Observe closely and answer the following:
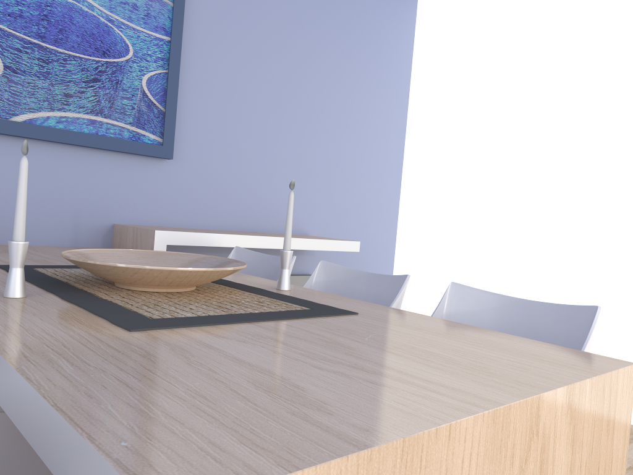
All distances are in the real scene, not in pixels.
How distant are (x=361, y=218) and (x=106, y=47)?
2024 mm

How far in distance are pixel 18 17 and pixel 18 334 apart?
195 cm

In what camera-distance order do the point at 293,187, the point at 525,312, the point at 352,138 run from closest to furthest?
the point at 525,312, the point at 293,187, the point at 352,138

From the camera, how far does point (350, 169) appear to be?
12.5ft

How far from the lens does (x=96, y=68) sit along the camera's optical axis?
254cm

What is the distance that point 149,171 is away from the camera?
2827mm

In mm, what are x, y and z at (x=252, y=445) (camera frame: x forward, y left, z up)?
(539, 63, -204)

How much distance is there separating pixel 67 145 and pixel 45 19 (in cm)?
55

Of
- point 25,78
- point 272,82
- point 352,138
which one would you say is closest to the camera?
point 25,78

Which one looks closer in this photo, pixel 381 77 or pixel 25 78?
pixel 25 78

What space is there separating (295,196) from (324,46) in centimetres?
99

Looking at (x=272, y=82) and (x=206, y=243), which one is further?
(x=272, y=82)

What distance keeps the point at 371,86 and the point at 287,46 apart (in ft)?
2.54

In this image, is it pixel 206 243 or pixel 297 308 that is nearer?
pixel 297 308

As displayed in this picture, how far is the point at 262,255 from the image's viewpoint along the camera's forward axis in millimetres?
2479

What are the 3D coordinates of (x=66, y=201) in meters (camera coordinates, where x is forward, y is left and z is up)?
(2.57, 1.17, 0.17)

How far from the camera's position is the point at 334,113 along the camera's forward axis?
144 inches

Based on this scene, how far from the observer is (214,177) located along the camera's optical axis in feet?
10.1

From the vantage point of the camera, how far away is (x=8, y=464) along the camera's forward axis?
34.7 inches

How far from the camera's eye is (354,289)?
2027 millimetres

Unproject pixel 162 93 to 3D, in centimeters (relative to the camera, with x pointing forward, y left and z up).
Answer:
(277, 78, 73)

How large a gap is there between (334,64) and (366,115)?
44cm

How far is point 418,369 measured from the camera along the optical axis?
88 cm
